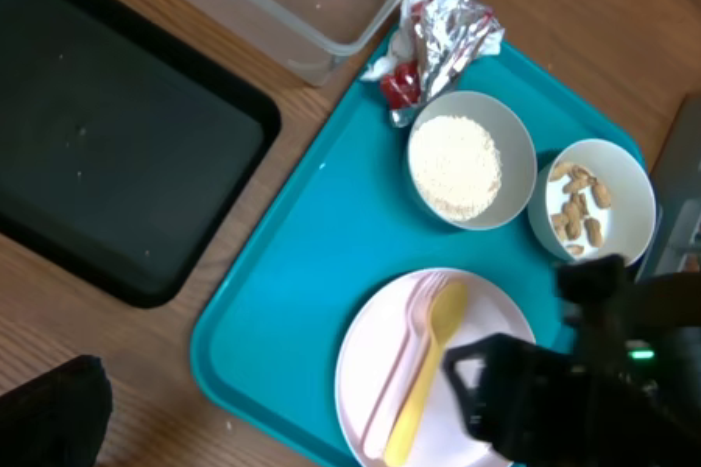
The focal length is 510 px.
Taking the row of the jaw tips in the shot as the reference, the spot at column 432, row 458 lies below it.
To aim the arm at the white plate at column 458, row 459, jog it 92 mm to the right and 309 mm down.
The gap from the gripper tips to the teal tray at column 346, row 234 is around 342 mm.
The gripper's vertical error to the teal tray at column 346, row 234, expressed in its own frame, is 142 mm down.
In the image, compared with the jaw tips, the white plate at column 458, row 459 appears lower.
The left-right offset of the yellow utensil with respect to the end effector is 84 mm to the right.
